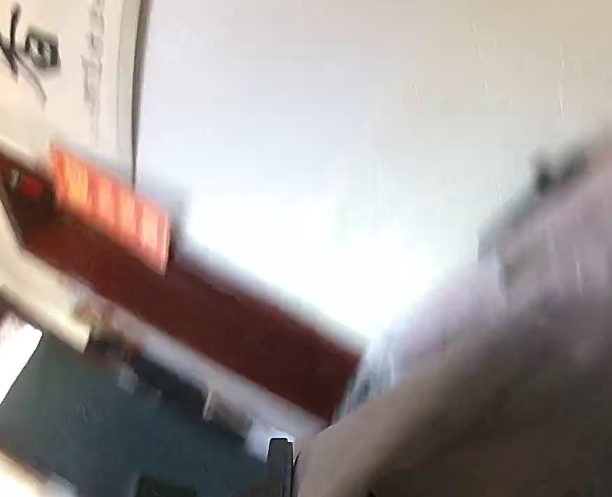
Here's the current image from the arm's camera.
true distance pixel (359, 224) to the dark red panel located at (202, 304)	1.09 m
the dark red panel located at (202, 304) depth from viewpoint	1.93 m
distance camera to pixel (10, 374)	2.33 m
pixel (197, 397) depth from viewpoint	2.51 m
